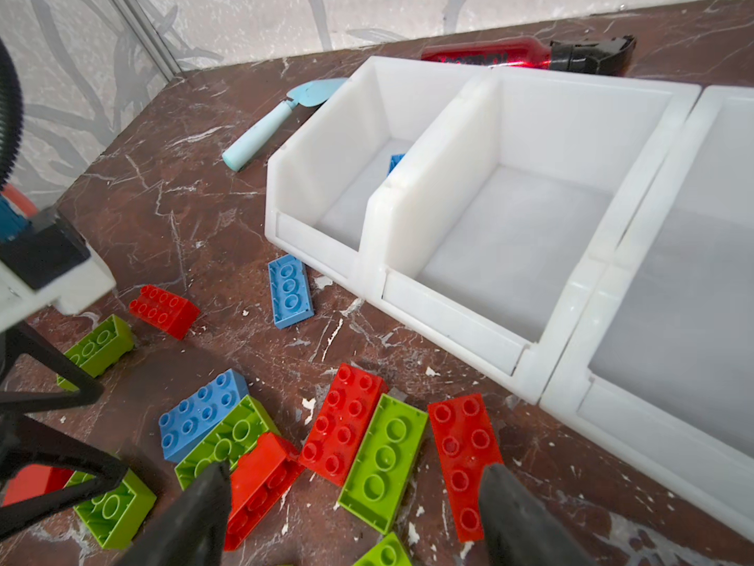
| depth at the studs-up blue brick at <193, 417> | 25.8 cm |
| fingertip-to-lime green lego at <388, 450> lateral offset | right 2.5 cm |
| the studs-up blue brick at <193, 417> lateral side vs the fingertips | left |
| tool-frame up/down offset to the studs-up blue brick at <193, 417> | down 11.4 cm |
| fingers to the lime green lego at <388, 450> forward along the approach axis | 8.4 cm |
